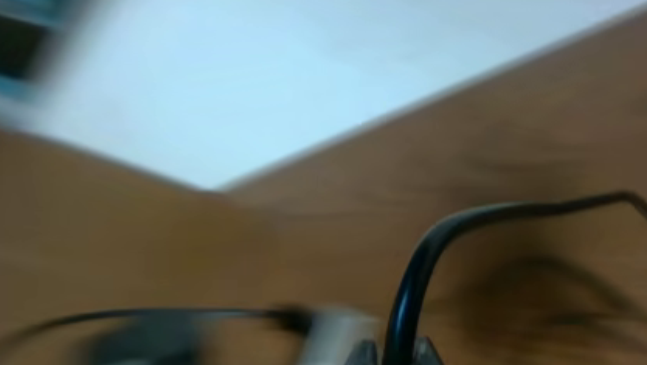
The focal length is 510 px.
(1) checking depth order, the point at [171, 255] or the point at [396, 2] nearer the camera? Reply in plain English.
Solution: The point at [396, 2] is closer.
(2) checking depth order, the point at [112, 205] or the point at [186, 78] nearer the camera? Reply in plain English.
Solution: The point at [186, 78] is closer.
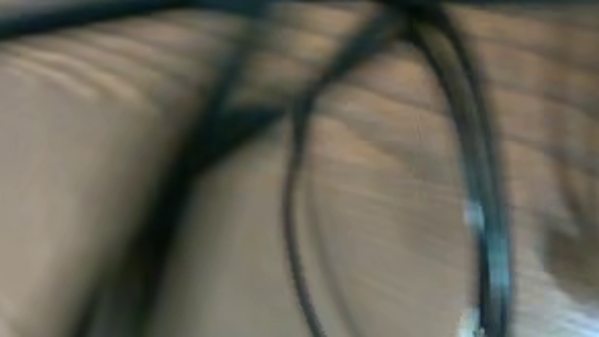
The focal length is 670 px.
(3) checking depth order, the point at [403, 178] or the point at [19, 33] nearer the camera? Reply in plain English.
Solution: The point at [403, 178] is closer.
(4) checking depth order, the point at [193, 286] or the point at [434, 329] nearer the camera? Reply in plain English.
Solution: The point at [434, 329] is closer.
